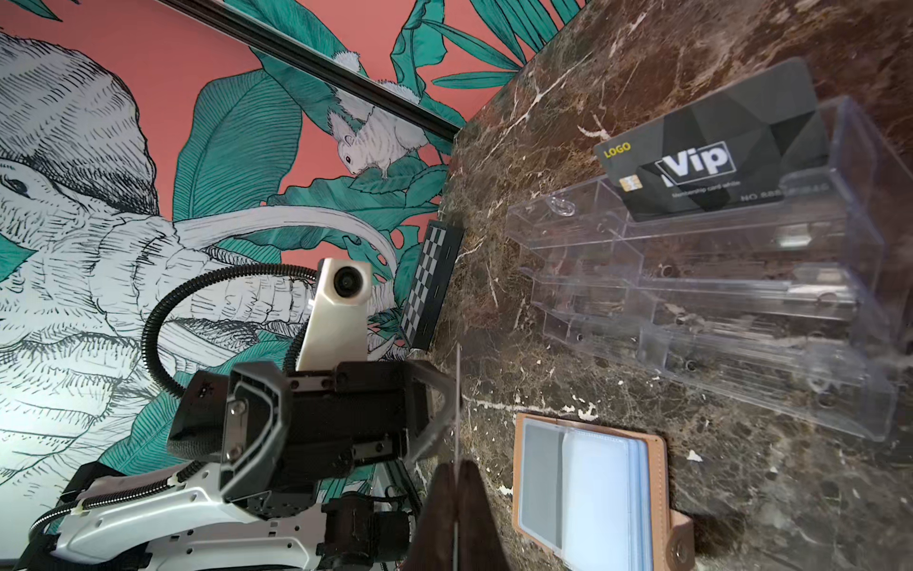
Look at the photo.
Question: Determine the physical width of the dark grey credit card.
Answer: 5.2 cm.

